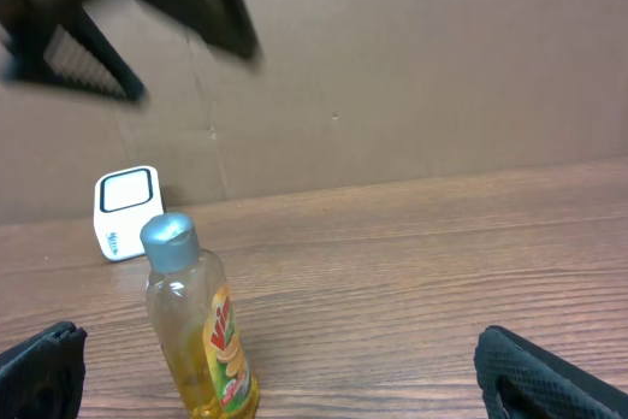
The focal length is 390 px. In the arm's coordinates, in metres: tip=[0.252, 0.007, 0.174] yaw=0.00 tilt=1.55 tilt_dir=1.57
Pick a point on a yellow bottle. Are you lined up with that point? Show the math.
Yellow bottle: at (190, 311)
Spot straight below the gripper: below the image
Error right in the image ≈ -0.071 m
Error up in the image ≈ 0.108 m
Image right, in the arm's axes = (cos(yaw), sin(yaw)) = (cos(0.00), sin(0.00)) = (1.000, 0.000)
Image up, in the arm's axes = (-sin(yaw), cos(yaw)) = (0.000, 1.000)
Move = error right × image right + error up × image up = -0.071 × (1.000, 0.000) + 0.108 × (0.000, 1.000) = (-0.071, 0.108) m
New position = tip + move = (0.252, 0.007) + (-0.071, 0.108) = (0.181, 0.115) m
Length of the move = √((-0.071)² + 0.108²) = 0.129 m
Lined up (within 0.02 m)? 0.129 ≥ 0.02, so no
